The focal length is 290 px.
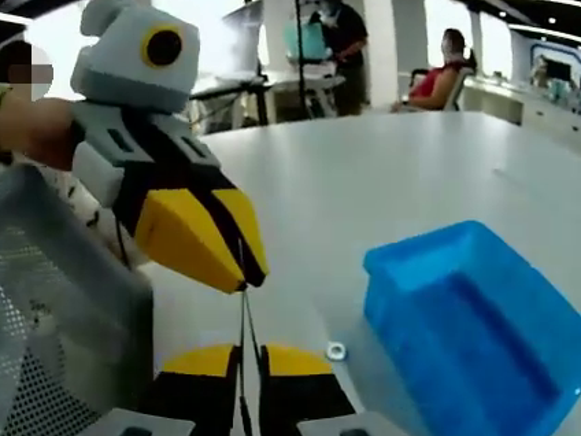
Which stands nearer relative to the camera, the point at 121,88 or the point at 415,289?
the point at 121,88

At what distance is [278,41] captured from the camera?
11.782 ft

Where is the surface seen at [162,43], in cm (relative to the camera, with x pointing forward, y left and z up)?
(13.0, 7.0, 9.9)

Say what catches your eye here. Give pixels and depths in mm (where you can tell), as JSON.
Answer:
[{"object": "container", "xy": [476, 343], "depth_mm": 169}, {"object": "washers", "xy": [337, 351], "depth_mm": 184}, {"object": "tweezers", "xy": [245, 322]}]

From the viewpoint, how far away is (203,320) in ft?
0.682

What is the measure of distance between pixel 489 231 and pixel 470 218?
0.433 ft

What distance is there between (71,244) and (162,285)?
9.2 centimetres

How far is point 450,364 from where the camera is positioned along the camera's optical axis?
115 millimetres

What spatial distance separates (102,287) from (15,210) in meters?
0.091

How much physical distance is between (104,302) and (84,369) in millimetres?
61

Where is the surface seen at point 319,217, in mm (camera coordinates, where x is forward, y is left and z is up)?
(334, -34, 0)

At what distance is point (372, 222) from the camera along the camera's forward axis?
0.318m

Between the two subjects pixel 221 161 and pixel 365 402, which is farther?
pixel 221 161

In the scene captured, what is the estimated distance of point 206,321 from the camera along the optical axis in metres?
0.206

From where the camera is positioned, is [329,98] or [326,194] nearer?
[326,194]

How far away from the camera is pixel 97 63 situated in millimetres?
112

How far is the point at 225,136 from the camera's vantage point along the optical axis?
65.2 cm

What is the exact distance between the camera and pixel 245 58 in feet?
2.444
